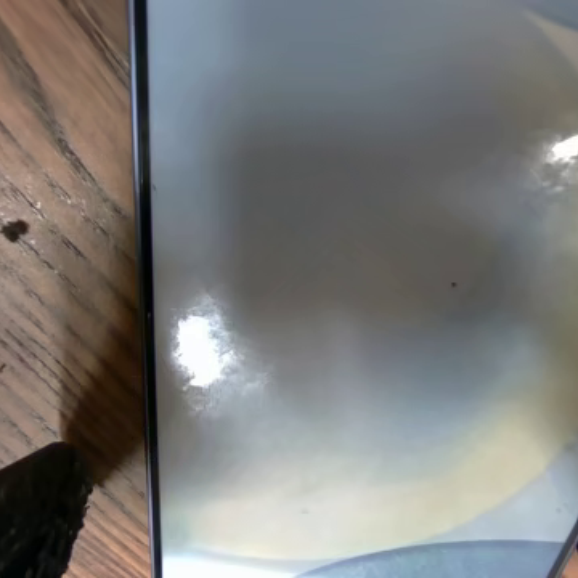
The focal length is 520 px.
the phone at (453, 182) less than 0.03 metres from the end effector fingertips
No.

